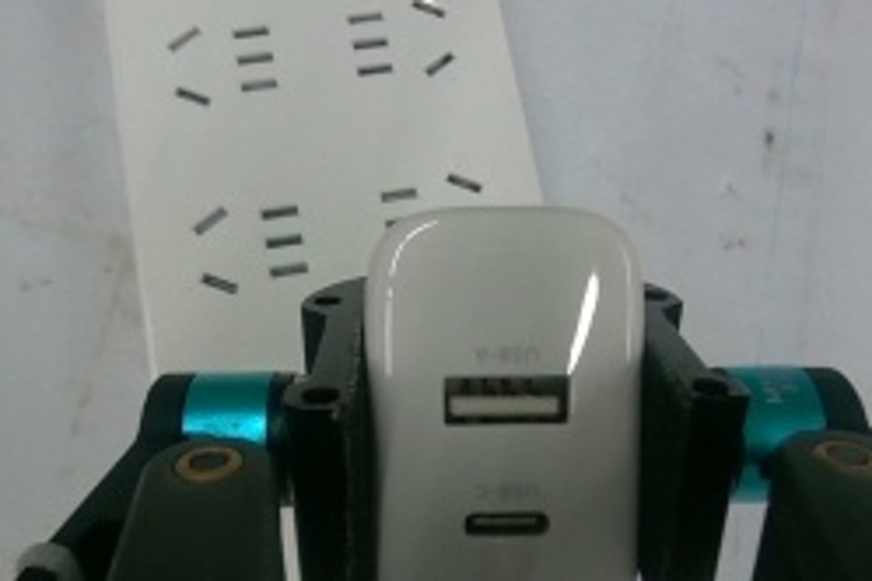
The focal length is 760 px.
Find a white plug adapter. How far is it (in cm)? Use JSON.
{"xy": [502, 288], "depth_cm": 9.5}
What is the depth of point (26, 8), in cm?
19.3
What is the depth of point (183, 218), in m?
0.156
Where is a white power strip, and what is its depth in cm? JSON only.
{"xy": [316, 82], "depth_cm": 16.4}
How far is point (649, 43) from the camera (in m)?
0.205
